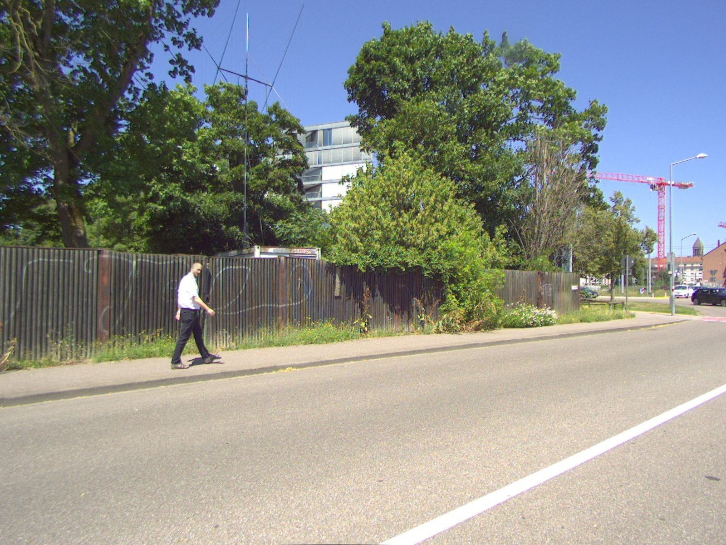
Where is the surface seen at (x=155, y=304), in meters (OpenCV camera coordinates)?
(-4.30, 0.65, 9.03)

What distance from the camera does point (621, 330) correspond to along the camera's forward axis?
1563 cm

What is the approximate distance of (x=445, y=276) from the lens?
15.1m

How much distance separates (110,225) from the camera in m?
43.7

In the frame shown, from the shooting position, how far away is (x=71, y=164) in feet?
51.0

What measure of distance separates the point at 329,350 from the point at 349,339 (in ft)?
5.63

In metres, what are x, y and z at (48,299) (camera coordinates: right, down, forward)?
(-5.80, 0.49, 7.92)

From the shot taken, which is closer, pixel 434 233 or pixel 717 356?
pixel 717 356

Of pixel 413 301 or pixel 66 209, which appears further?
pixel 66 209

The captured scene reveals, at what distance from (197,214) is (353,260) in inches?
671

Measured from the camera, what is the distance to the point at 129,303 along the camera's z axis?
8721mm

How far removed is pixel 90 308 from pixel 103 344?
73 cm

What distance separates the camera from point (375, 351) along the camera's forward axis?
9653 mm

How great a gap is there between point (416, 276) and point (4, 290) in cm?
1044

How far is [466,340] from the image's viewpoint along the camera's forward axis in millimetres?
11557

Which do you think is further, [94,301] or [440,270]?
[440,270]

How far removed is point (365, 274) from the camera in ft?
42.0

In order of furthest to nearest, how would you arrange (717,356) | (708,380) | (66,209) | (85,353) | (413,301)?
1. (66,209)
2. (413,301)
3. (717,356)
4. (85,353)
5. (708,380)

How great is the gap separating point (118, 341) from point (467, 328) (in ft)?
32.5

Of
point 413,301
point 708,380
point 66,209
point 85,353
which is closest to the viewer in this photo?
point 708,380

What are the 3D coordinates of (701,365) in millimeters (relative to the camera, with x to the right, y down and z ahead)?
(6395, 1689, 8844)

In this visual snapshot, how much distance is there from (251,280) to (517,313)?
32.6 feet

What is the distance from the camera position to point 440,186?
17874mm
